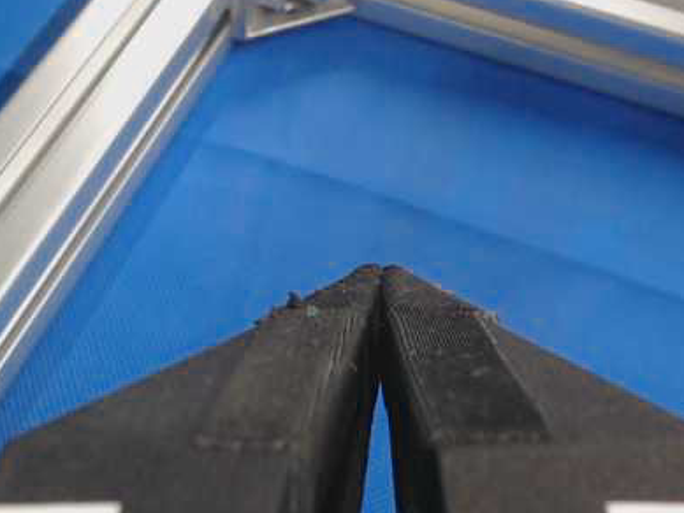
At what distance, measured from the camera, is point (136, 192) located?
0.287 m

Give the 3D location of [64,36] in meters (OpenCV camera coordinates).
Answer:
(-0.074, -0.059, 0.300)

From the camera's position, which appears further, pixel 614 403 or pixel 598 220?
pixel 598 220

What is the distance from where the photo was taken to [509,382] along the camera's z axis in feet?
0.298

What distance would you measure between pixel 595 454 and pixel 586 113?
0.252 m

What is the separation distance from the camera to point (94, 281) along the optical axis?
0.269 m

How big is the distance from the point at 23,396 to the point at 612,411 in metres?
0.190

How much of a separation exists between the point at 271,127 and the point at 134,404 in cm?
22.3

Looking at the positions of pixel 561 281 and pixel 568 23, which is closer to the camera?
pixel 561 281

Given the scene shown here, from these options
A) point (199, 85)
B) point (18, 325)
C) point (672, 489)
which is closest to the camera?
point (672, 489)

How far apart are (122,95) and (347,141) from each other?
0.199 ft

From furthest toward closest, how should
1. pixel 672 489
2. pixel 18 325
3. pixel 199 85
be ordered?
pixel 199 85, pixel 18 325, pixel 672 489

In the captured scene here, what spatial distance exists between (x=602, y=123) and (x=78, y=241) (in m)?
0.147

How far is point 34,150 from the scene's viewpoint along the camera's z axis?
0.277 metres

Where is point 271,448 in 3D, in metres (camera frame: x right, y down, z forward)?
(-0.005, 0.013, 0.076)

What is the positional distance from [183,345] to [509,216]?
9.0 centimetres

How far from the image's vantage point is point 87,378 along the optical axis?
0.252 metres

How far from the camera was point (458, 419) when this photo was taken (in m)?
0.082

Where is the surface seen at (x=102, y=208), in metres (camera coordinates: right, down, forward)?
(-0.059, -0.012, 0.276)

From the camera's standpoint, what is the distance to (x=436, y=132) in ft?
1.006

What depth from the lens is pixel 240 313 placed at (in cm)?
26.5

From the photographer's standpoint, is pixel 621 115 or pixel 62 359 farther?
pixel 621 115

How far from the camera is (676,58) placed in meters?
0.311
